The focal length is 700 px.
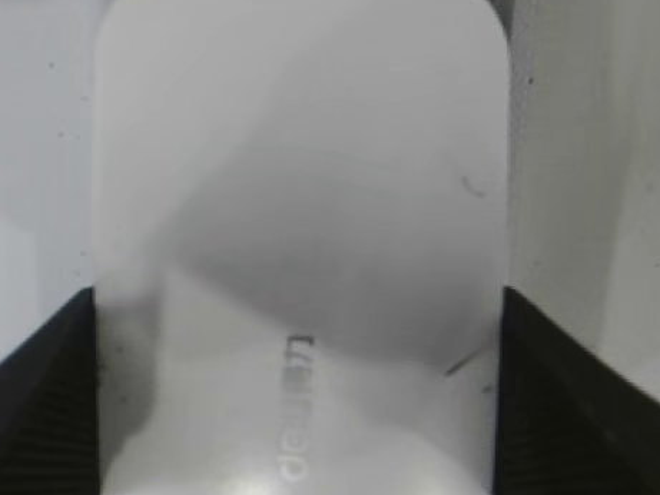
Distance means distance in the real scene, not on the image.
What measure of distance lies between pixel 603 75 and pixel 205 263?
9.1cm

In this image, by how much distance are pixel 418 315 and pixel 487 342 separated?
1.1 cm

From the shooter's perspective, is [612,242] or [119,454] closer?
[119,454]

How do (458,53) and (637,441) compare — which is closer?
(637,441)

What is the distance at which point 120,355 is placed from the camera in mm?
105

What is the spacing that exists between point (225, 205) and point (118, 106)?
0.069ft

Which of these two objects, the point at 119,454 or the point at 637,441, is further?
the point at 119,454

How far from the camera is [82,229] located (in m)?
0.14

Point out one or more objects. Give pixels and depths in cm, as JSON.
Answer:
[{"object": "white rounded-rectangle plastic eraser", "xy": [298, 196], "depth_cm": 10.2}]

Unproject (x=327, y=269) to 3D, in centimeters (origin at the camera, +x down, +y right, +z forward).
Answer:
(0.3, 0.0, 10.4)

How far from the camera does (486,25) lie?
10.0 cm

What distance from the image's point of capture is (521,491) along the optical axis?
102 mm

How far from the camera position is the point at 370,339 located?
0.11 metres

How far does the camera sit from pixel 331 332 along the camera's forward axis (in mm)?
105

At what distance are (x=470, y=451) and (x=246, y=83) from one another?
6.4cm

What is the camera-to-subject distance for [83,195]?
0.14m

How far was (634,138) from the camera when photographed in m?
0.15

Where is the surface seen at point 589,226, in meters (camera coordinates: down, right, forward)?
(-0.005, 0.055, 0.152)
